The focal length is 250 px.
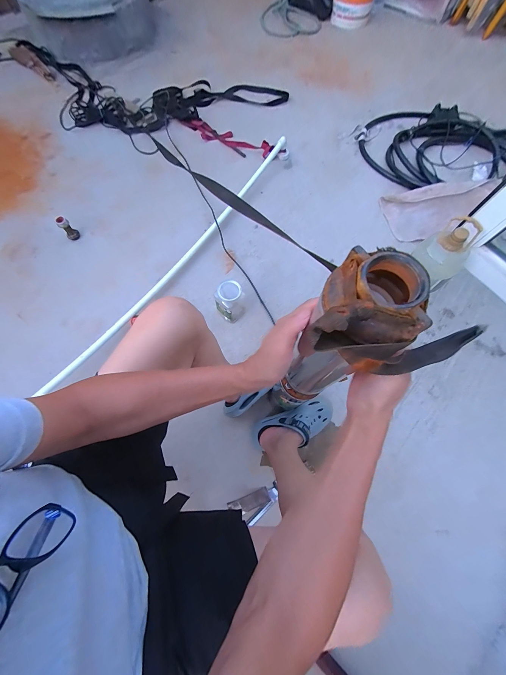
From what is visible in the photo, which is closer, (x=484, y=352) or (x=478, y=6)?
(x=484, y=352)

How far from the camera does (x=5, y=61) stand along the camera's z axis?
1162mm

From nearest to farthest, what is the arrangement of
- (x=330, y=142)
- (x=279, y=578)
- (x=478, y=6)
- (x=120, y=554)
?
(x=279, y=578) < (x=120, y=554) < (x=330, y=142) < (x=478, y=6)

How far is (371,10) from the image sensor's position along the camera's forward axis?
156.4cm

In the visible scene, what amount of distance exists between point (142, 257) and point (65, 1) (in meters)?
1.099

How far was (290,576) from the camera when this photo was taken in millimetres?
251

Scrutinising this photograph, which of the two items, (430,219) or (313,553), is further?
(430,219)

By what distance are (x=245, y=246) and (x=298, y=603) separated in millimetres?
1022

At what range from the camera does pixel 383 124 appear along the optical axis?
4.227 ft

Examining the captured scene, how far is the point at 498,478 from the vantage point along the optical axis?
76.2 centimetres

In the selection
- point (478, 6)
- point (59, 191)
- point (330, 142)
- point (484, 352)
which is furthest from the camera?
point (478, 6)

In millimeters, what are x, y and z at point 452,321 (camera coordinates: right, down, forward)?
(749, -59, 947)

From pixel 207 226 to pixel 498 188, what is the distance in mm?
941

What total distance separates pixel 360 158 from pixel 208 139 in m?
0.741

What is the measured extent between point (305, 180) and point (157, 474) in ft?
4.168

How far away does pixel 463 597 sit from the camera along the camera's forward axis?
2.228 feet

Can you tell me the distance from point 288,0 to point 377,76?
2.444ft

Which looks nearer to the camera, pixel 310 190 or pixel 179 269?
pixel 179 269

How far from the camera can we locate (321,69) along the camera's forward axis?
1468mm

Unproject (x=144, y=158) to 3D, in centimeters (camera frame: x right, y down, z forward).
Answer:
(-50.0, -82.6, 116.2)

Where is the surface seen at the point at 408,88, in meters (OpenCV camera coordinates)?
(0.982, -1.573, 1.593)

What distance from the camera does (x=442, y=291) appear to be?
3.207 feet

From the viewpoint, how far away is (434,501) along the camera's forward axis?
2.422 ft
